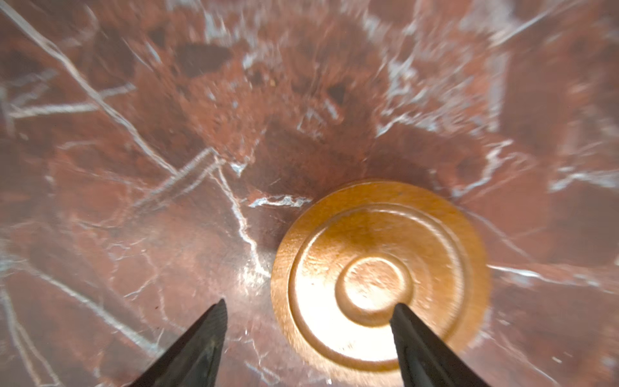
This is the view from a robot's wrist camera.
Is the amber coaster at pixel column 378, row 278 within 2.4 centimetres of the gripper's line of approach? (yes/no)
No.

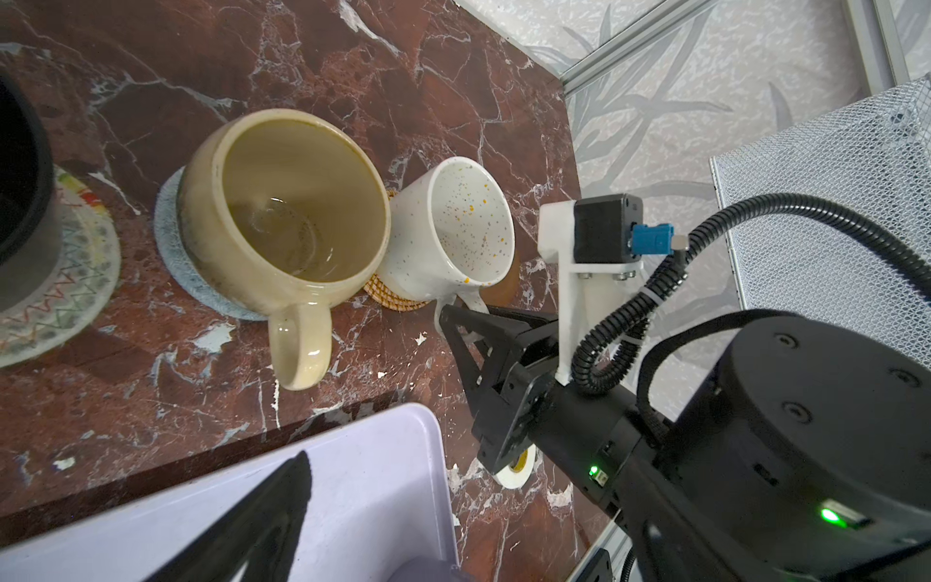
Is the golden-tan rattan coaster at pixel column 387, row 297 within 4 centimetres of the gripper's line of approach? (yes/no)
No.

